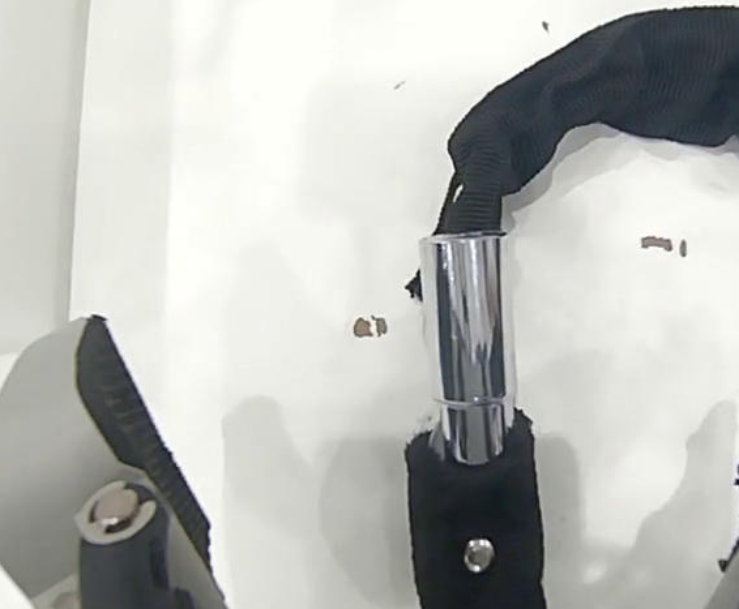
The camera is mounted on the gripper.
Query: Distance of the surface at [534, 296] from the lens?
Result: 6.4in, roughly.
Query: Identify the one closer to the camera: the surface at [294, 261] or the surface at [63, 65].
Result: Going with the surface at [294, 261].
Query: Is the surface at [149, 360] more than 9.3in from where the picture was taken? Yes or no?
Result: no
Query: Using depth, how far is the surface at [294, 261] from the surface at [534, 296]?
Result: 2.7in or so.
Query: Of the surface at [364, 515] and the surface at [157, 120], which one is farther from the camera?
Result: the surface at [157, 120]
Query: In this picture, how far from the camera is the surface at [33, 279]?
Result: It's 7.7in away.
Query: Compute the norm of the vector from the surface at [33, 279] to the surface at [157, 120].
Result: My estimate is 2.5in.
